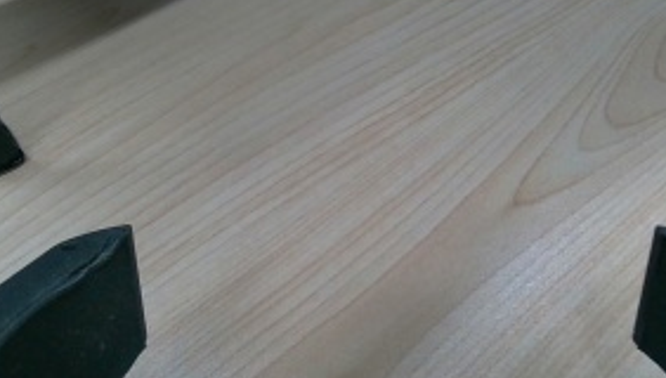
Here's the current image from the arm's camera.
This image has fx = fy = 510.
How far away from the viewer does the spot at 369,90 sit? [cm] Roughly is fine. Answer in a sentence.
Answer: The spot at 369,90 appears at a camera distance of 21 cm.
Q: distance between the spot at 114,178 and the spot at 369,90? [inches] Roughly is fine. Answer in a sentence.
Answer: In the real scene, the spot at 114,178 and the spot at 369,90 are separated by 4 in, point to point.
